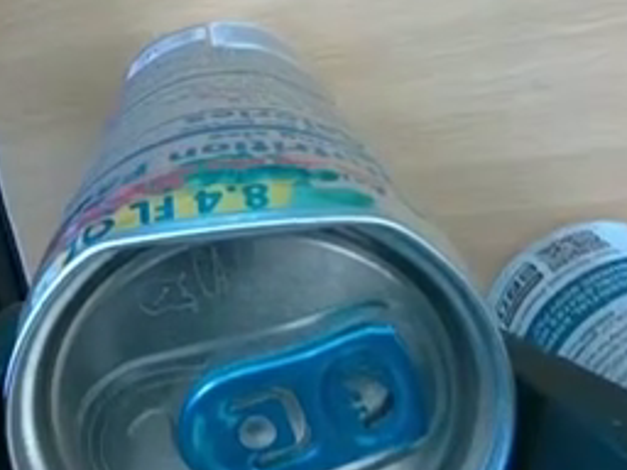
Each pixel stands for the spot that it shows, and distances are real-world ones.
| measured distance the spot at column 598, row 365 to the spot at column 385, row 429 | 4 in |
| shallower of the spot at column 584, row 285 and the spot at column 385, row 429 | the spot at column 385, row 429 |
| farther of the spot at column 287, row 37 and the spot at column 397, row 216 | the spot at column 287, row 37 |
| the spot at column 598, row 365 depth (from camera) | 7 in |
| the spot at column 417, row 155 camera range | 9 in |
| depth at the spot at column 574, row 8 | 8 in |
